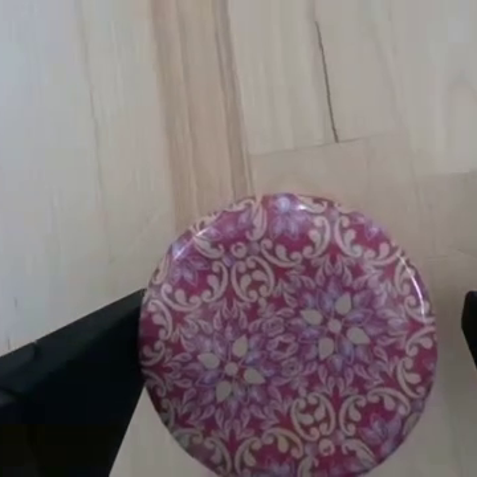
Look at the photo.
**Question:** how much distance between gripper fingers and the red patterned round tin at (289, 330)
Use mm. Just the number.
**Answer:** 27

